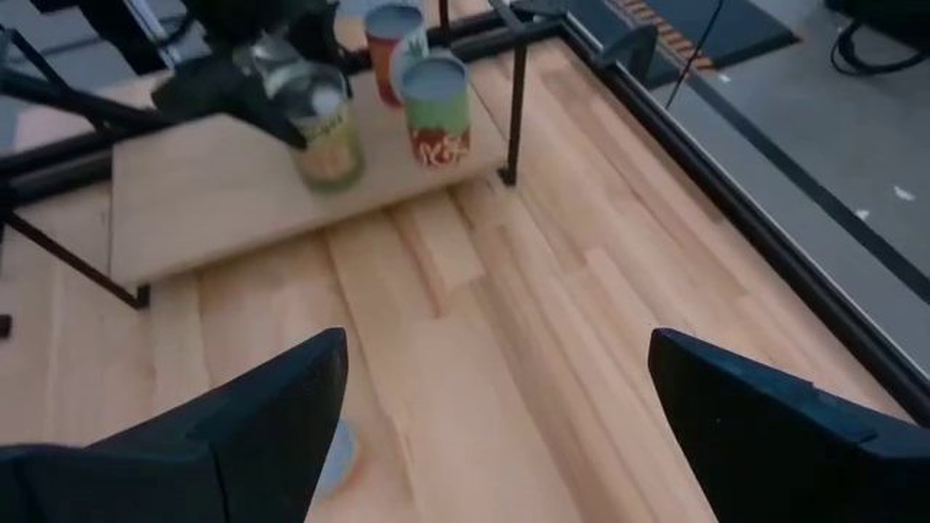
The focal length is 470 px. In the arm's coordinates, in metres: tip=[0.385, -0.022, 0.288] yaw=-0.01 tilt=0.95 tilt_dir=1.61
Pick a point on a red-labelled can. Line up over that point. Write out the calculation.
Red-labelled can: at (395, 31)
Spot straight below the gripper: (503, 507)
Error right in the picture: about -0.086 m
Error up in the picture: about 0.407 m
Picture right, in the arm's axes = (cos(yaw), sin(yaw)) = (cos(-0.01), sin(-0.01)) = (1.000, -0.010)
Picture up, in the arm's axes = (-sin(yaw), cos(yaw)) = (0.010, 1.000)
Move = error right * picture right + error up * picture up = -0.086 * (1.000, -0.010) + 0.407 * (0.010, 1.000) = (-0.082, 0.408) m
Target = tip + move = (0.385, -0.022) + (-0.082, 0.408) = (0.303, 0.386) m
Length of the move = sqrt((-0.082)^2 + 0.408^2) = 0.416 m
Lined up before moving (within 0.02 m)? 0.416 >= 0.02, so no
